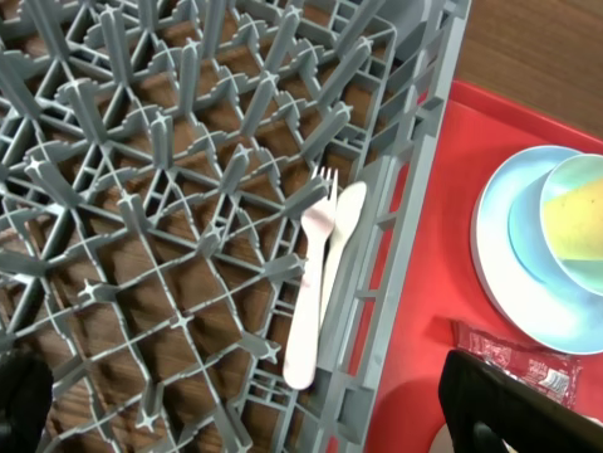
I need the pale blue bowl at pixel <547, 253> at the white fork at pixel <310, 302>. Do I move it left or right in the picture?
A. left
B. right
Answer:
A.
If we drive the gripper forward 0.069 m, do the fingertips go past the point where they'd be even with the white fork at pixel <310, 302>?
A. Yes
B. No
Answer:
B.
